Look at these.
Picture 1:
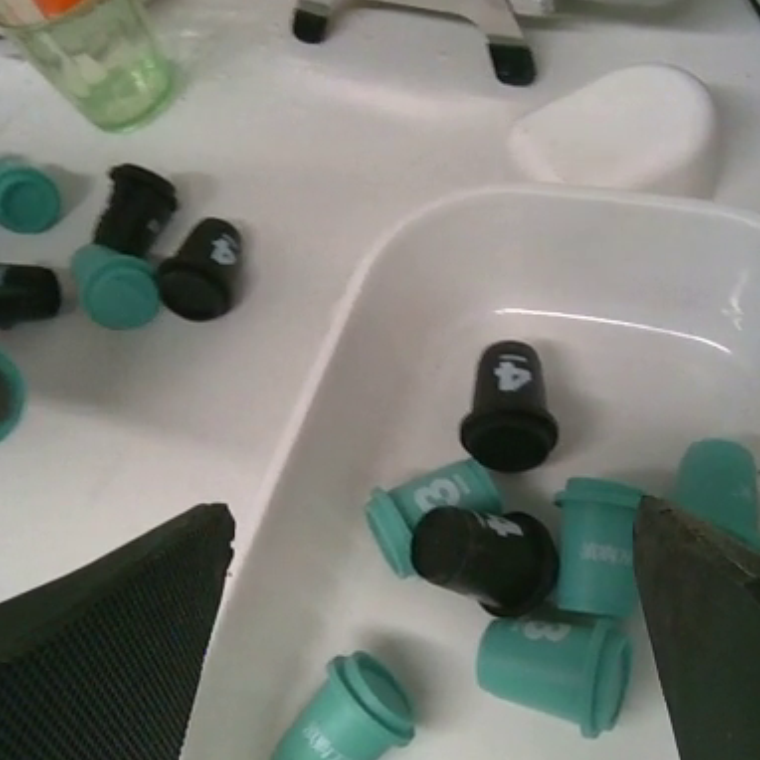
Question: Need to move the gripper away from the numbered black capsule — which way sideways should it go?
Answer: left

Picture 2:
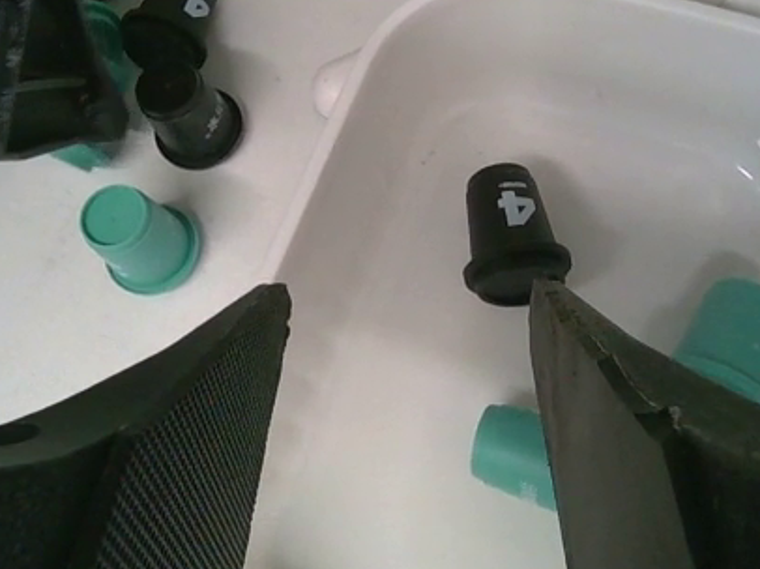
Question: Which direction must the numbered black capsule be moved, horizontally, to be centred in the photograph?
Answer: left

